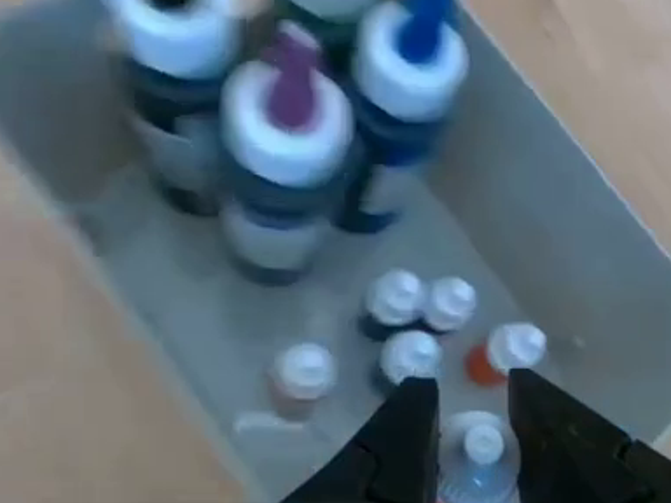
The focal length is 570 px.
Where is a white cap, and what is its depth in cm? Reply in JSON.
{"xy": [411, 89], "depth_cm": 15.7}
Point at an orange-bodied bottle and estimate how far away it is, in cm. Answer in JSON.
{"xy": [512, 350], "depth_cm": 20.8}
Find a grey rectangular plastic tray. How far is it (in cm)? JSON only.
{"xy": [521, 222], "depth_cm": 21.4}
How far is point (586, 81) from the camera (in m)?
0.298
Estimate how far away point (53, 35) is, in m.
0.167
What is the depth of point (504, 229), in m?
0.225
